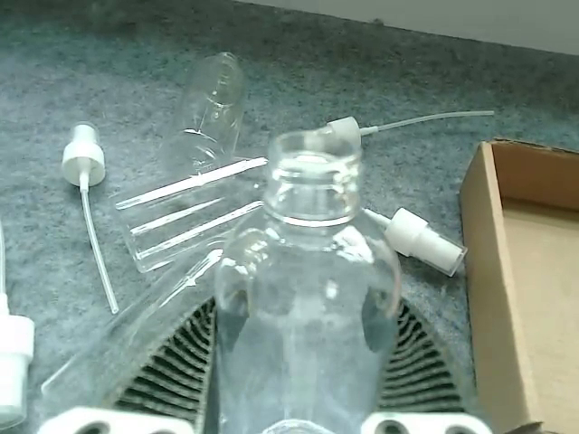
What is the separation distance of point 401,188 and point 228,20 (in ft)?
0.839

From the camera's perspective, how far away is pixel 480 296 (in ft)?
0.663

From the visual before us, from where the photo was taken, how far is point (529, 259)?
0.780 ft

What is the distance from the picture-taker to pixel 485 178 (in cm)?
22.4

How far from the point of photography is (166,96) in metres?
0.315

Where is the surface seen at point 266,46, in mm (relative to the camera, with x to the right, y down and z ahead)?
(-31, -155, 372)

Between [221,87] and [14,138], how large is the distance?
0.148m

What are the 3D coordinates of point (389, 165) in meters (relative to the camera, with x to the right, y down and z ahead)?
(0.062, -0.036, 0.283)

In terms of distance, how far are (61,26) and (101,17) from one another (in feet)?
0.121

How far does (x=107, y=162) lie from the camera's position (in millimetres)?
265

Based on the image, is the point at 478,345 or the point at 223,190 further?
the point at 223,190

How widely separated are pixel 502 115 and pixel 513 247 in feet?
0.450

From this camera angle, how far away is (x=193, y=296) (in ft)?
0.682

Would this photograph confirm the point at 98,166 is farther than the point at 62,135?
No

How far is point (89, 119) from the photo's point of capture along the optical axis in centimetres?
29.1

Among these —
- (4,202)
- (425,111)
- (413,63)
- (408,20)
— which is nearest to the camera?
(4,202)

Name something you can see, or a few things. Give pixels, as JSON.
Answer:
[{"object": "bottle", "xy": [308, 245]}]

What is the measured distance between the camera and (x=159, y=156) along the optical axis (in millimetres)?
272
